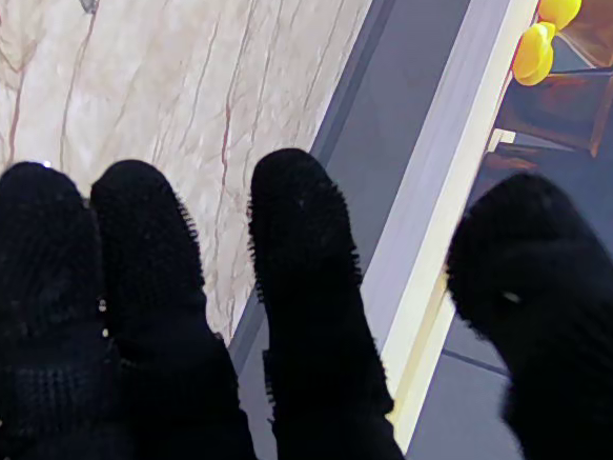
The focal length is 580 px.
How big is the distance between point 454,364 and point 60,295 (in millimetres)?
365

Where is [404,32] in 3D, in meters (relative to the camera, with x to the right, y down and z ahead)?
(0.082, -0.175, 0.537)

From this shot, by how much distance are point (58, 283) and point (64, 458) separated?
2.7cm

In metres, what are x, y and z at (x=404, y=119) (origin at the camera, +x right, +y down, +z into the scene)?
(0.077, -0.091, 0.501)

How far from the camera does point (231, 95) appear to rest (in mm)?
340

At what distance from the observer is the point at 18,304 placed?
83 mm

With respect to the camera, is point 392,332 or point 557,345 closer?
point 557,345

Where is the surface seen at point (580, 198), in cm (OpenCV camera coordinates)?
(18.4, -2.1, 43.5)

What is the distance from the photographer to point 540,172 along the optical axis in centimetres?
44.9

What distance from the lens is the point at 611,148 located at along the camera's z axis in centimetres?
44.3

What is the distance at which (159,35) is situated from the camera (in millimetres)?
252

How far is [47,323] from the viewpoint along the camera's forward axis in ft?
0.28

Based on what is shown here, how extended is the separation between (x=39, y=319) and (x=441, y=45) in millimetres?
493

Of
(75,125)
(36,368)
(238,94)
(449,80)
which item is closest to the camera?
(36,368)

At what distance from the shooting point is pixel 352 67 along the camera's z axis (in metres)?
0.53

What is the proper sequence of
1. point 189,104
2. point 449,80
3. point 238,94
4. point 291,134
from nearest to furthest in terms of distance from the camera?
point 189,104, point 238,94, point 291,134, point 449,80

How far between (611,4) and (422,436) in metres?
0.35

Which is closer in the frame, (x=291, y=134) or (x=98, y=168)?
(x=98, y=168)

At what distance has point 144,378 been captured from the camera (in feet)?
0.31

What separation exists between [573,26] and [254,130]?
0.896ft

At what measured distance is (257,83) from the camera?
0.37 metres

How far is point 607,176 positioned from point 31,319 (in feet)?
1.42
